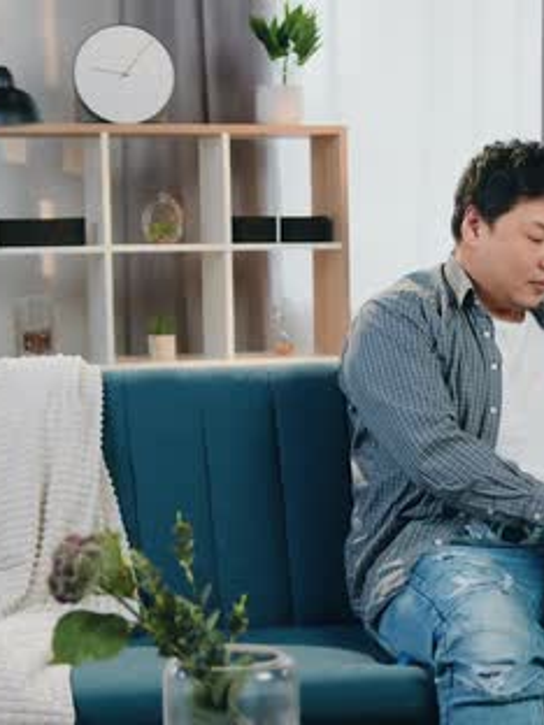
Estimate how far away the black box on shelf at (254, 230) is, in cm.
484.0
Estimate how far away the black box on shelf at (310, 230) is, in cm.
484.0
